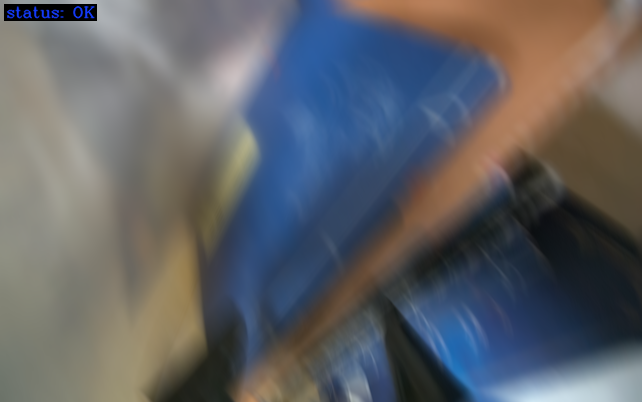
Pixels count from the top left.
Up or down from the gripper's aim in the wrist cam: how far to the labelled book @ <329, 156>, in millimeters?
up by 60
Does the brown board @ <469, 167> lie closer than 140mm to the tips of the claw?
Yes
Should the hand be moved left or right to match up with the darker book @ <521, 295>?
right
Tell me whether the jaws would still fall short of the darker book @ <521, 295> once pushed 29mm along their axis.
No
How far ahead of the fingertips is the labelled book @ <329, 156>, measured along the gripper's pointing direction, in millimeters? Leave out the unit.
27
